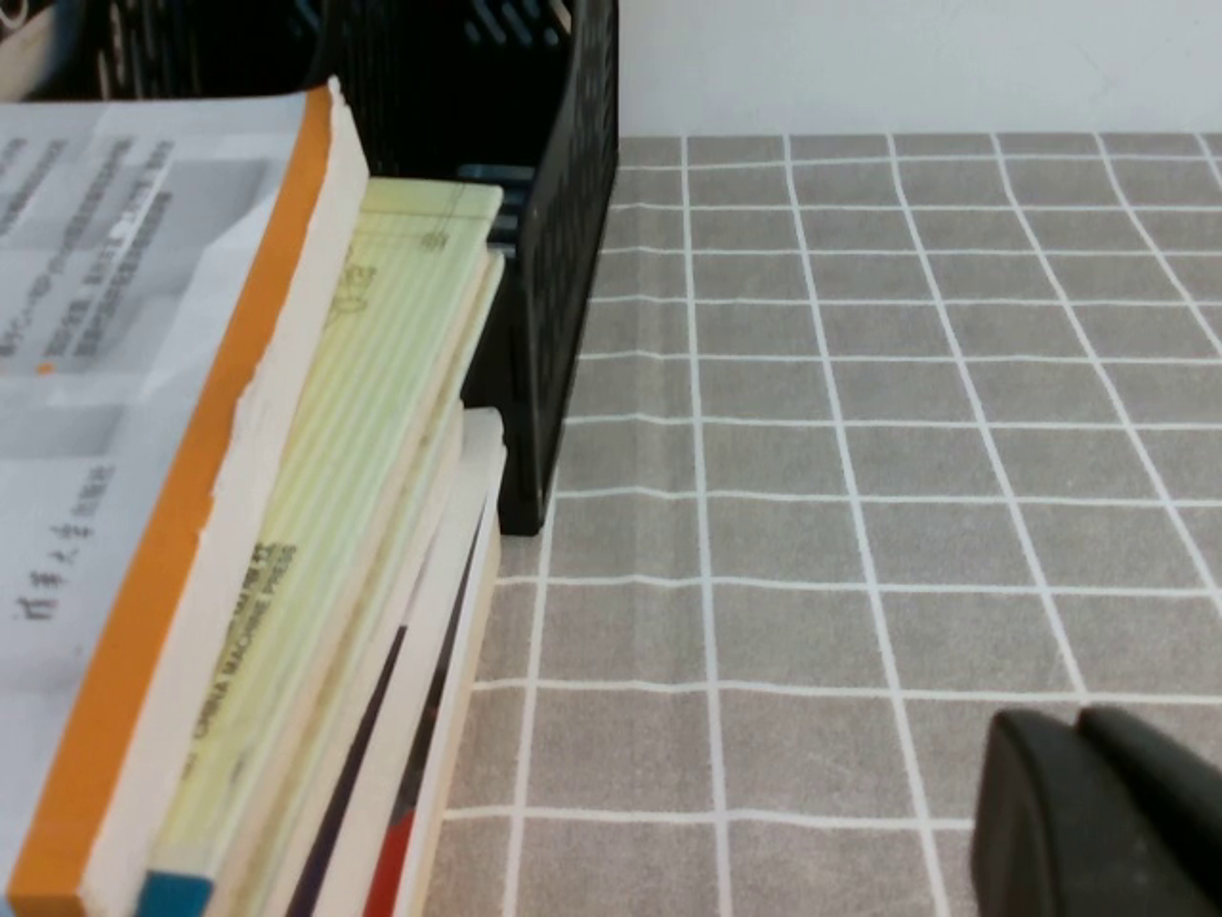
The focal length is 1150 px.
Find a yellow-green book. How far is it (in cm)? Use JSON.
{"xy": [417, 256], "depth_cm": 25.1}
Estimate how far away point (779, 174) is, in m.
0.56
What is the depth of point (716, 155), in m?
0.57
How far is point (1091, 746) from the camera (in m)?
0.10
